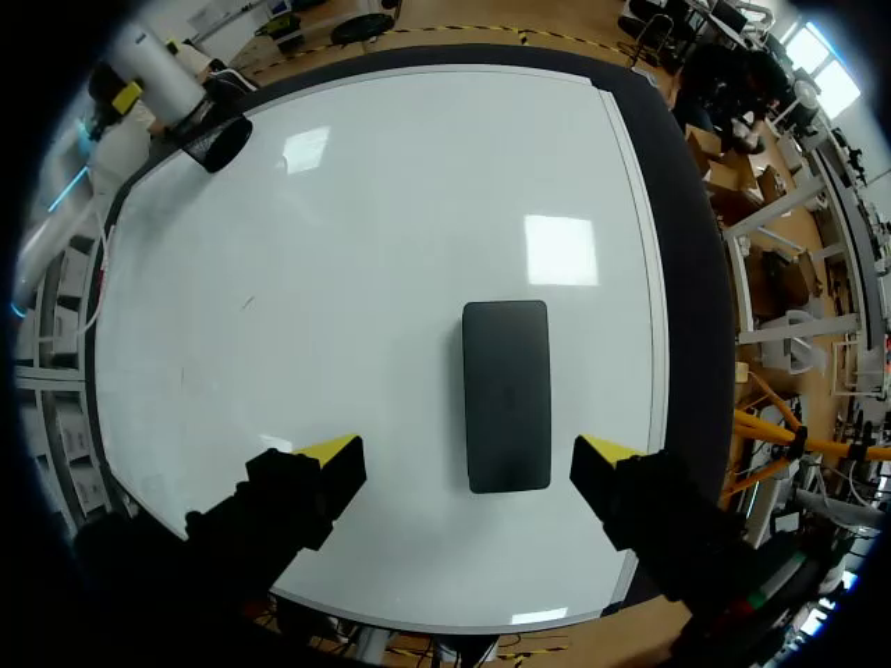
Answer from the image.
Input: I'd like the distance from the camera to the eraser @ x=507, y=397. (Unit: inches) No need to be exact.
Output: 6 inches
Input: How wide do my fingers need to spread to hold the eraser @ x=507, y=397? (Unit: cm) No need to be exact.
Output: 5 centimetres
